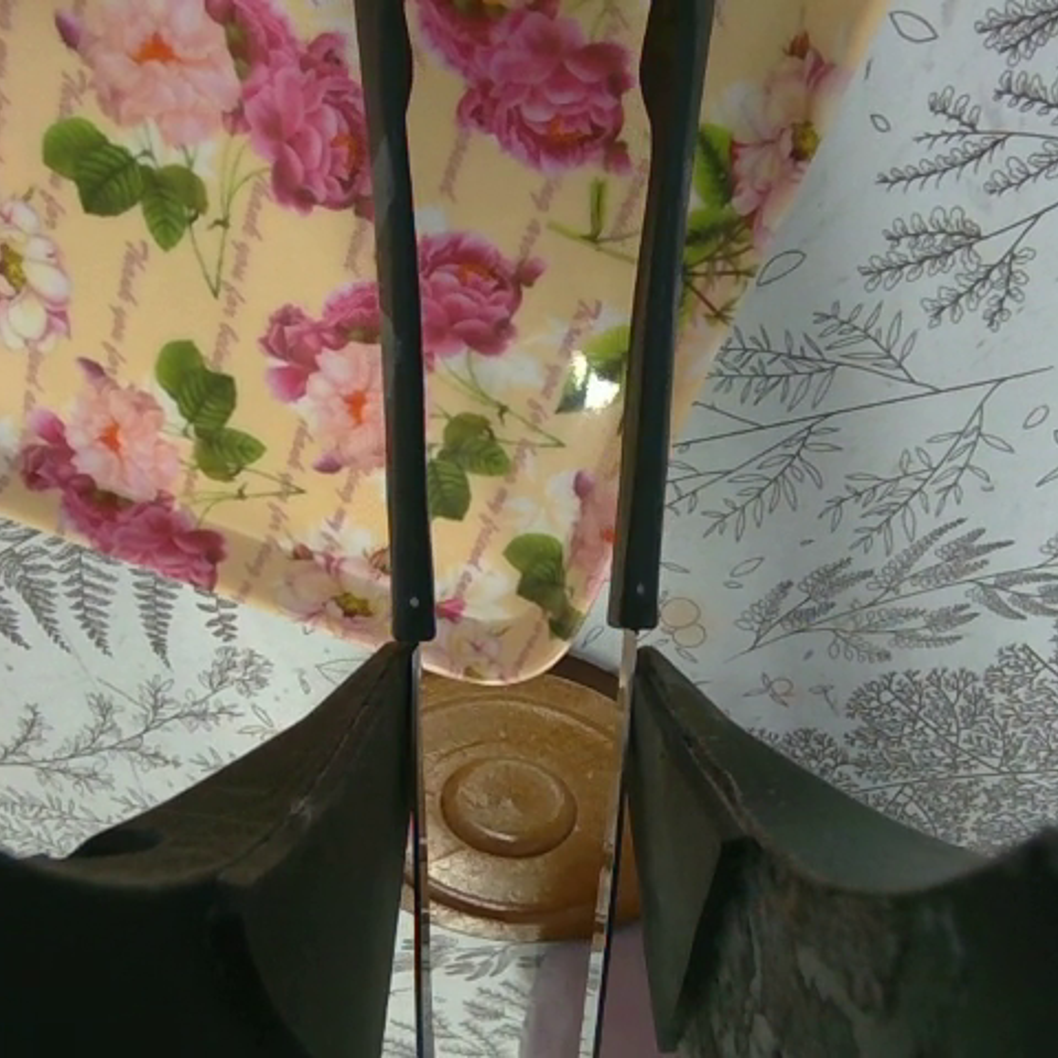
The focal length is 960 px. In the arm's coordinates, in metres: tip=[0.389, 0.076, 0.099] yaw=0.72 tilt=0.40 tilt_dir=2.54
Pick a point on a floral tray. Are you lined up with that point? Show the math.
Floral tray: at (51, 188)
Going straight down, the gripper lands at: (562, 437)
Error right in the image: about -0.114 m
Error up in the image: about 0.057 m
Image right, in the arm's axes = (cos(yaw), sin(yaw)) = (cos(0.72), sin(0.72)) = (0.752, 0.659)
Image up, in the arm's axes = (-sin(yaw), cos(yaw)) = (-0.659, 0.752)
Move = error right * image right + error up * image up = -0.114 * (0.752, 0.659) + 0.057 * (-0.659, 0.752) = (-0.123, -0.032) m
Goal = tip + move = (0.389, 0.076) + (-0.123, -0.032) = (0.266, 0.044) m
Distance to move = sqrt((-0.123)^2 + (-0.032)^2) = 0.127 m
Lined up (within 0.02 m)? 0.127 >= 0.02, so no
